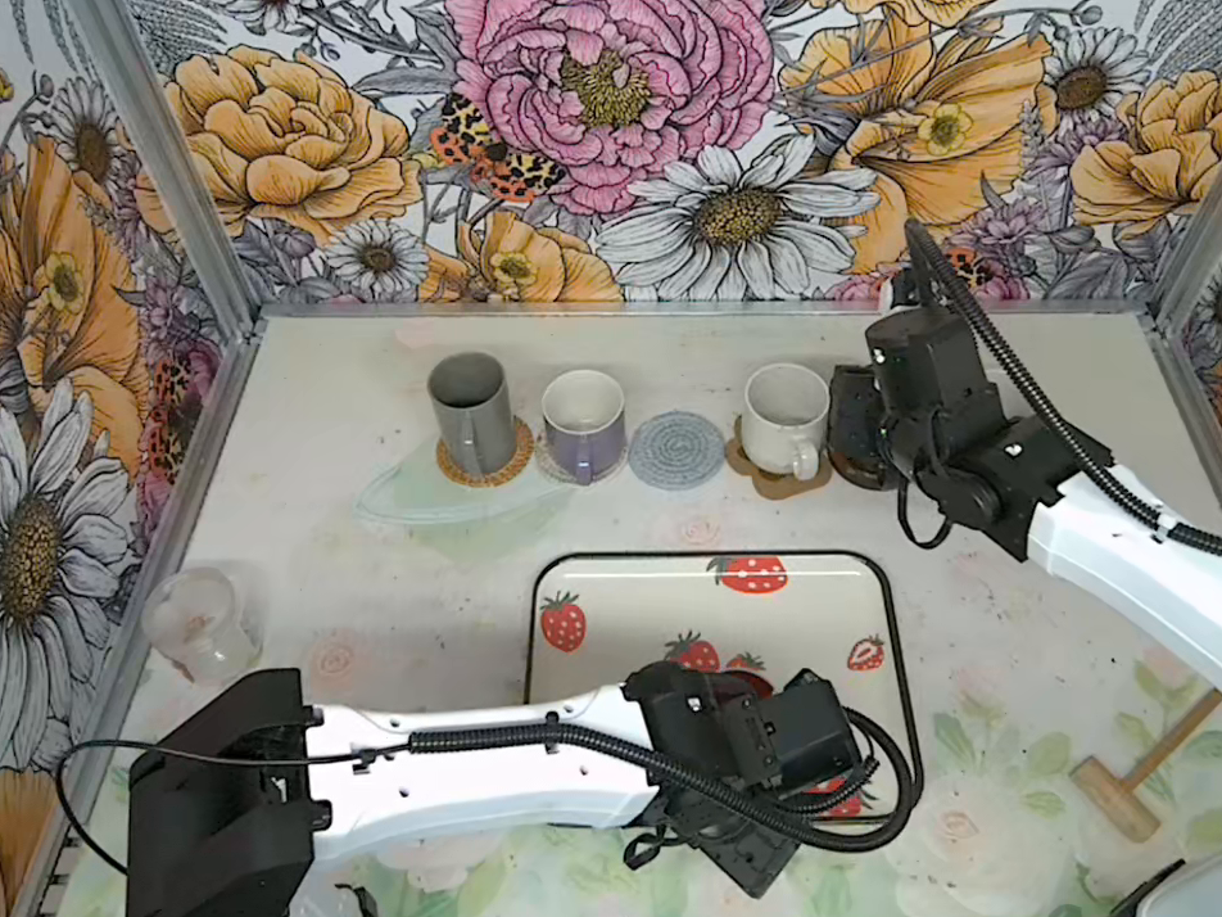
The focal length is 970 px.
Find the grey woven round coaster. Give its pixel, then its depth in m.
(677, 448), 1.102 m
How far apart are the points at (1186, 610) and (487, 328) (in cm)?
92.0
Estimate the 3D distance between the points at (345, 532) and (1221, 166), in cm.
107.2
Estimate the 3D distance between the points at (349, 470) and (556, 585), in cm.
28.5
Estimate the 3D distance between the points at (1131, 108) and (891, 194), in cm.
27.2
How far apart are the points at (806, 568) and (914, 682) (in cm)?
15.3
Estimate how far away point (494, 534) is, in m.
1.037
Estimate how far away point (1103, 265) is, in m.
1.255
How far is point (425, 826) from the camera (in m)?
0.472
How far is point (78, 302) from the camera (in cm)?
94.8
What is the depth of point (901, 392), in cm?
64.2
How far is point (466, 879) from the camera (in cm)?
81.1
